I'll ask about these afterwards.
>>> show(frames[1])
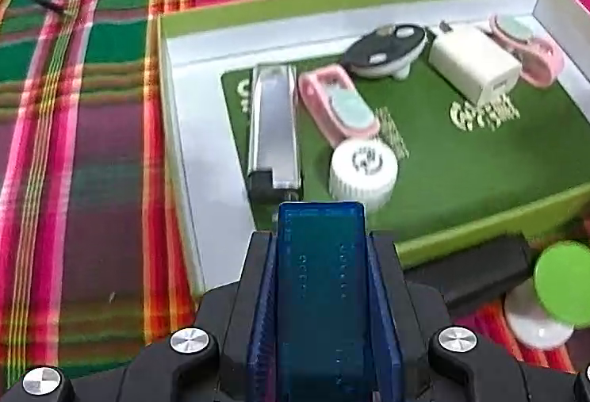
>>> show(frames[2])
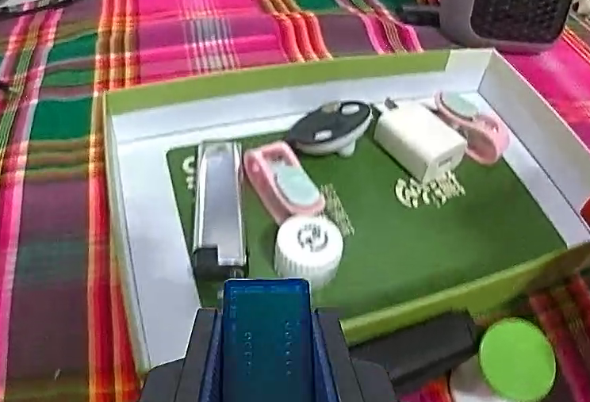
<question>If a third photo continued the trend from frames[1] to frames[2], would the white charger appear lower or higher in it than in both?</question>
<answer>Lower</answer>
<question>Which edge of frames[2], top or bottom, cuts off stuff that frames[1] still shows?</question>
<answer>Bottom</answer>
